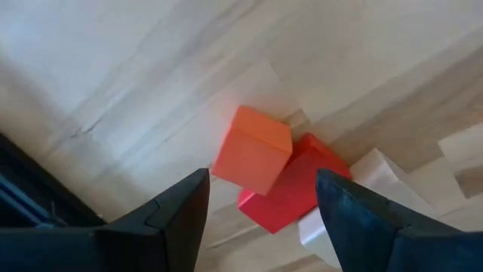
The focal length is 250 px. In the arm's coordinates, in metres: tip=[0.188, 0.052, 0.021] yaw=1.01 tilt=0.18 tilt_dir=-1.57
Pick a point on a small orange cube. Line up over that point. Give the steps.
Small orange cube: pixel (253, 149)
Spot straight below the gripper: (267, 168)
Offset right in the image ≈ -0.006 m
Offset up in the image ≈ 0.010 m
Image right, in the arm's axes = (cos(yaw), sin(yaw)) = (cos(1.01), sin(1.01)) = (0.532, 0.847)
Image up, in the arm's axes = (-sin(yaw), cos(yaw)) = (-0.847, 0.532)
Move = offset right × image right + offset up × image up = -0.006 × (0.532, 0.847) + 0.010 × (-0.847, 0.532) = (-0.012, 0.000) m
New position = tip + move = (0.188, 0.052) + (-0.012, 0.000) = (0.176, 0.052) m
Length of the move = √((-0.012)² + 0.000²) = 0.012 m
Already lined up (within 0.02 m)? 0.012 < 0.02, so yes
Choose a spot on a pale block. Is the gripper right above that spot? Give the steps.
Pale block: pixel (385, 180)
Spot straight below the gripper: (267, 168)
Offset right in the image ≈ 0.056 m
Offset up in the image ≈ -0.004 m
Image right, in the arm's axes = (cos(yaw), sin(yaw)) = (cos(1.01), sin(1.01)) = (0.532, 0.847)
Image up, in the arm's axes = (-sin(yaw), cos(yaw)) = (-0.847, 0.532)
Move = offset right × image right + offset up × image up = 0.056 × (0.532, 0.847) + (-0.004) × (-0.847, 0.532) = (0.033, 0.045) m
New position = tip + move = (0.188, 0.052) + (0.033, 0.045) = (0.221, 0.097) m
Length of the move = √(0.033² + 0.045²) = 0.056 m
Lined up (within 0.02 m)? 0.056 ≥ 0.02, so no
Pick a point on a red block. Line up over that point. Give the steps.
Red block: pixel (293, 192)
Spot straight below the gripper: (267, 168)
Offset right in the image ≈ 0.015 m
Offset up in the image ≈ -0.022 m
Image right, in the arm's axes = (cos(yaw), sin(yaw)) = (cos(1.01), sin(1.01)) = (0.532, 0.847)
Image up, in the arm's axes = (-sin(yaw), cos(yaw)) = (-0.847, 0.532)
Move = offset right × image right + offset up × image up = 0.015 × (0.532, 0.847) + (-0.022) × (-0.847, 0.532) = (0.027, 0.001) m
New position = tip + move = (0.188, 0.052) + (0.027, 0.001) = (0.215, 0.053) m
Length of the move = √(0.027² + 0.001²) = 0.027 m
Already lined up (within 0.02 m)? 0.027 ≥ 0.02, so no
